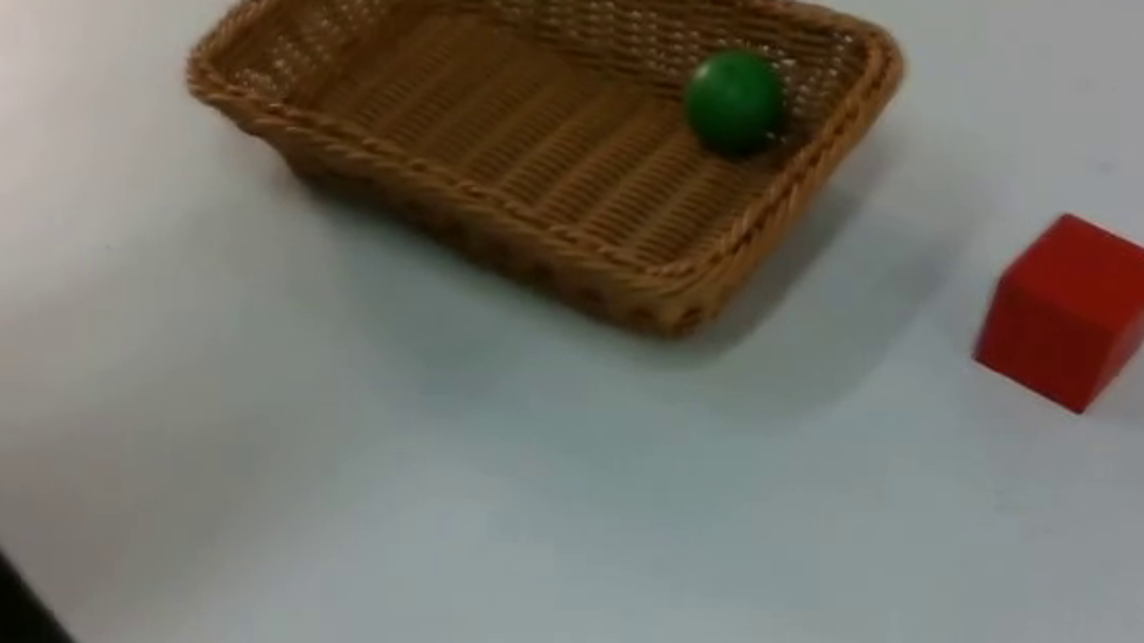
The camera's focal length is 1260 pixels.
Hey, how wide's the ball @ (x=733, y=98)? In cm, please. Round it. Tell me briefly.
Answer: It measures about 5cm.
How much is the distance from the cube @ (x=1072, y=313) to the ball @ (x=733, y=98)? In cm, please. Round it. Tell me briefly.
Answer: Around 18cm, point to point.
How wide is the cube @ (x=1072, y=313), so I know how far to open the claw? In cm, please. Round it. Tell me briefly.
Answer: Approximately 6cm.
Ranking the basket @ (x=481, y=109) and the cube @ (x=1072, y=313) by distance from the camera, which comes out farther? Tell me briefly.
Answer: The farther one is the basket.
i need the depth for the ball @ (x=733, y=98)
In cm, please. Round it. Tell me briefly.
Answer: It's about 57cm away.
